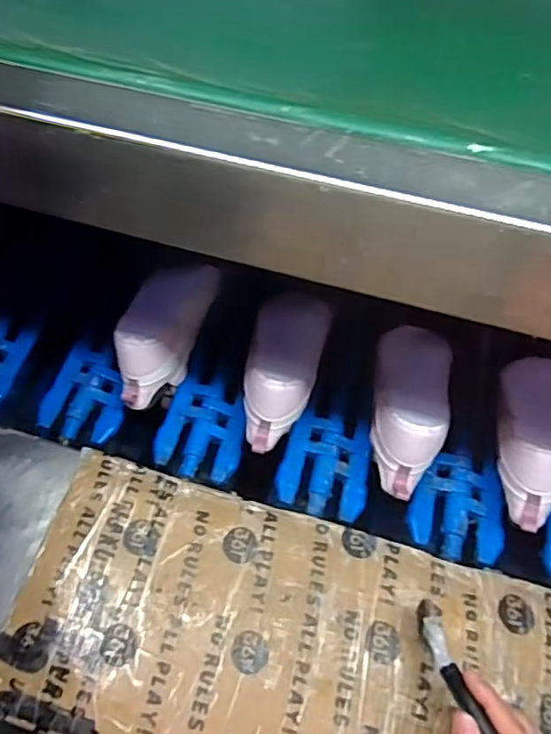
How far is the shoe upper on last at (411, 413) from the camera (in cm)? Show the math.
Edges: (415, 326), (404, 501)
True span ~ 18.0 cm
Span in pixels = sqrt((415 - 404)**2 + (501 - 326)**2) = 175 px
Focal length ~ 600 px
Depth = focal length * true span / span in pixels = 600 * 18.0 / 175 = 61.7 cm
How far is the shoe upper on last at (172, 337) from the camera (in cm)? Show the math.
Edges: (195, 264), (136, 411)
True span ~ 18.0 cm
Span in pixels = sqrt((195 - 136)**2 + (411 - 264)**2) = 158 px
Depth = focal length * true span / span in pixels = 600 * 18.0 / 158 = 68.4 cm
